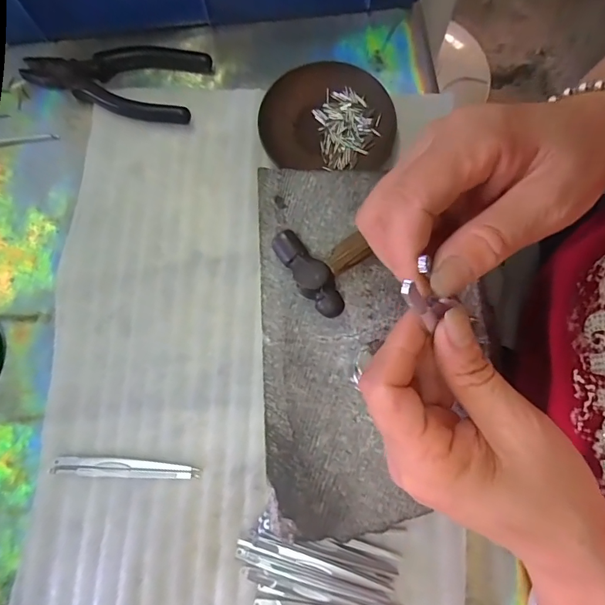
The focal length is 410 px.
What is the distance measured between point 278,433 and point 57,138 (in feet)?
1.082

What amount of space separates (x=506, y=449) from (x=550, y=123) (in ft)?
0.416

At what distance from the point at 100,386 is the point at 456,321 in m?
0.275

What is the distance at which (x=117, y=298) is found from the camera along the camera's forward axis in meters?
0.339

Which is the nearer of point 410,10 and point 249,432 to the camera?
point 249,432

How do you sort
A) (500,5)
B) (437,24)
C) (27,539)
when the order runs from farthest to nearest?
(500,5) → (437,24) → (27,539)

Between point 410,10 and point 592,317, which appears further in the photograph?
point 410,10

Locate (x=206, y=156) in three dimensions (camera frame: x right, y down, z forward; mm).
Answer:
(-84, -129, 364)

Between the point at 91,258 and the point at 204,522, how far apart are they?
227 millimetres

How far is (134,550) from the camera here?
0.298 m

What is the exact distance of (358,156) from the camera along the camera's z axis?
36.0cm

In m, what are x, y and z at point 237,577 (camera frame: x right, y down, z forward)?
(-0.046, 0.197, 0.297)

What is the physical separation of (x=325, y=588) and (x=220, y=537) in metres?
0.082

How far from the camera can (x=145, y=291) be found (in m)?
0.341

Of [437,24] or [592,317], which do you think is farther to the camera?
[437,24]

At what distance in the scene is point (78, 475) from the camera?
30.7 centimetres

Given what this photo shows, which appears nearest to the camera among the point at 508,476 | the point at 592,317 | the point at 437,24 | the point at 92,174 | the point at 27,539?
the point at 508,476

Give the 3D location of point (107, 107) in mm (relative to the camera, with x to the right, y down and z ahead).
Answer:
(-175, -176, 371)

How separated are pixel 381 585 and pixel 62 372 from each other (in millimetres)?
286

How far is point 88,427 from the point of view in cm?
31.7

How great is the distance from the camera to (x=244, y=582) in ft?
0.971

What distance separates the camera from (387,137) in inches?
14.34

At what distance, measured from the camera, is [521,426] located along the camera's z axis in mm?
163
